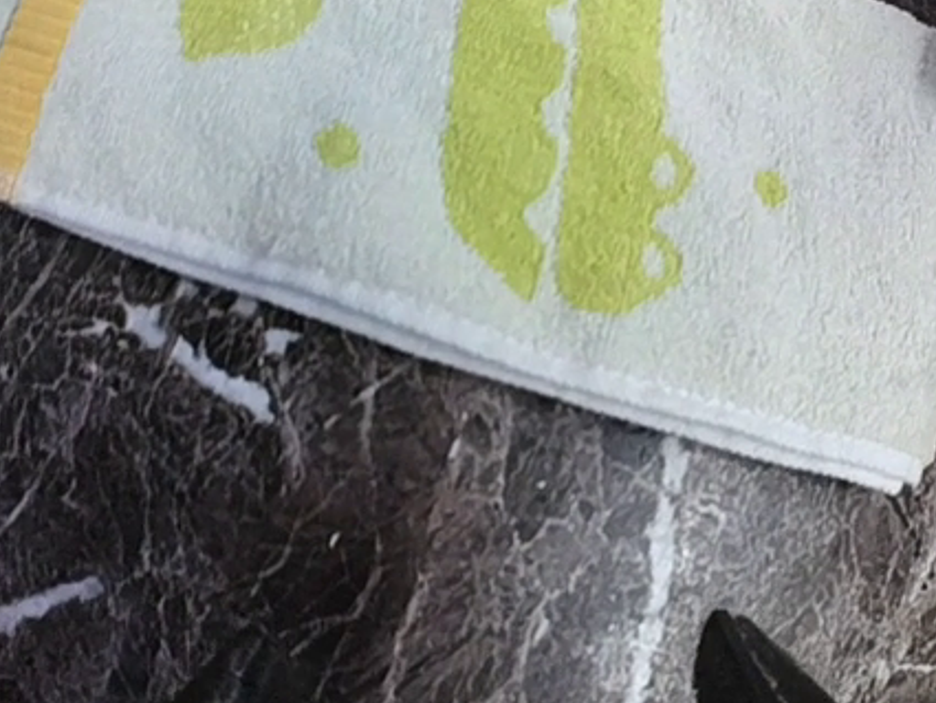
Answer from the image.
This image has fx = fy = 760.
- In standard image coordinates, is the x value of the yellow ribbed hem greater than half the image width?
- No.
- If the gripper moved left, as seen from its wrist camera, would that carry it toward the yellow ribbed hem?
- Yes.
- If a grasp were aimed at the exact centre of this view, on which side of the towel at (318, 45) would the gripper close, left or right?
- Right.
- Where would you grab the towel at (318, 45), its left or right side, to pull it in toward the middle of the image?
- Right.
